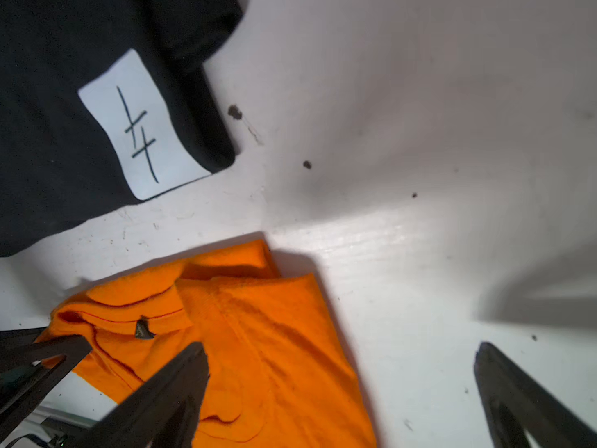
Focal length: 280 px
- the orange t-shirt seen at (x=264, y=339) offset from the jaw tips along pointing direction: 0.028 metres
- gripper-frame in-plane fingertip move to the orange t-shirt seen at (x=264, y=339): 0.037 metres to the left, 0.028 metres down
